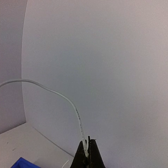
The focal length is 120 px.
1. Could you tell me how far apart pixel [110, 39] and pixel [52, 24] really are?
0.246m
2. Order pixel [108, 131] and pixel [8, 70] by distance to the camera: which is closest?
Pixel [108, 131]
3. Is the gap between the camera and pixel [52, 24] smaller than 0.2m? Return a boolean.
False
